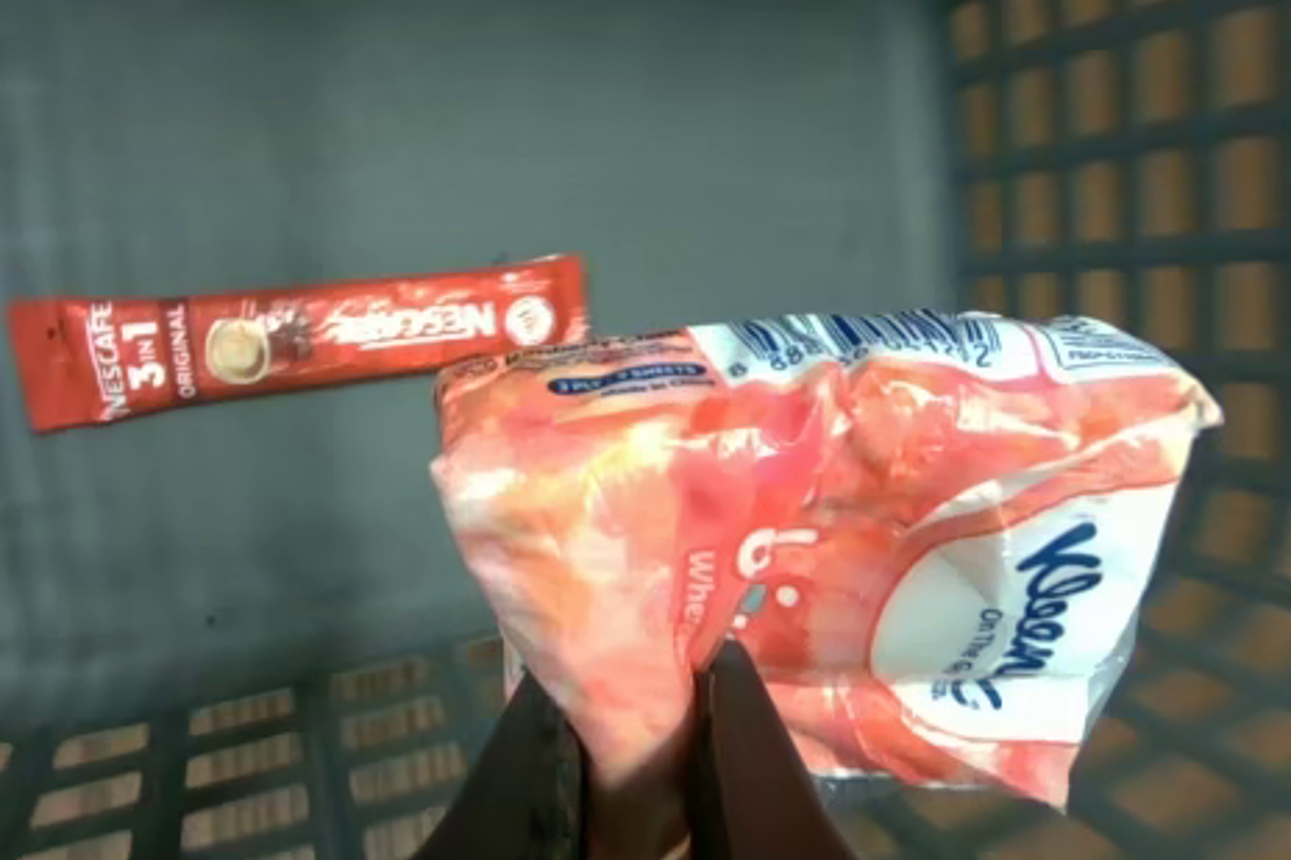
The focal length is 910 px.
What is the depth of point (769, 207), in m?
0.323
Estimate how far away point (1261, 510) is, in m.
0.258
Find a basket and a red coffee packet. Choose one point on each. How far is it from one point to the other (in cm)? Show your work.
Basket: pixel (1167, 82), depth ≈ 26.9 cm
Red coffee packet: pixel (118, 357), depth ≈ 24.0 cm
Difference in the image plane ≈ 30.9 cm
Depth difference = 26.9 - 24.0 = 2.9 cm
Total distance = √(difference in the image plane² + depth difference²) = √(30.9² + 2.9²) = 31.0 cm
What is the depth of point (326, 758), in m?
0.220
